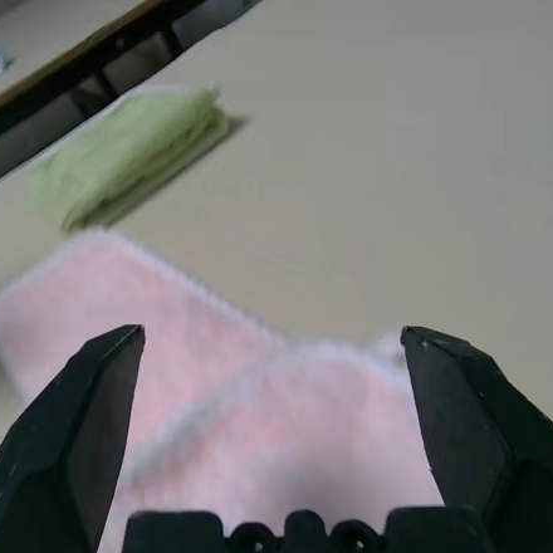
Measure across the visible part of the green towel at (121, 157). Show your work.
Physical size: about 17.4 cm
Endpoints: (47, 214), (209, 91)
Size in pixels = sqrt((209 - 47)^2 + (214 - 91)^2) = 203 px
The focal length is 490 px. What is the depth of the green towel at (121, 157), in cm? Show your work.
Depth = focal length * physical size / size in pixels = 490 * 17.4 / 203 = 42.0 cm
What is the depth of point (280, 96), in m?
0.450
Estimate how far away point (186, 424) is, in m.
0.223
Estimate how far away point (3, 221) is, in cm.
50.1
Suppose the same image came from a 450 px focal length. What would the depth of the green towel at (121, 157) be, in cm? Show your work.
Depth = focal length * physical size / size in pixels = 450 * 17.4 / 203 = 38.6 cm
